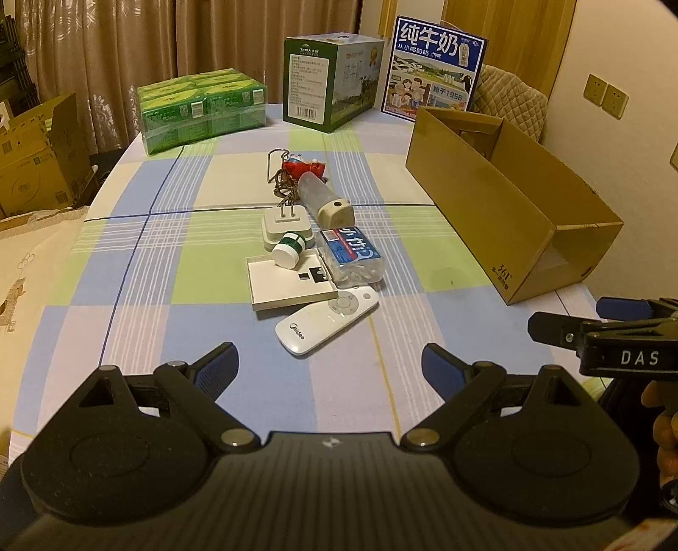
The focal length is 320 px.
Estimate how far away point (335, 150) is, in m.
0.59
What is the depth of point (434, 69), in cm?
62.7
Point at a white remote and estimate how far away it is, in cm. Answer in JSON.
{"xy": [316, 322], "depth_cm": 30.7}
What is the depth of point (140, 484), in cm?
4.0
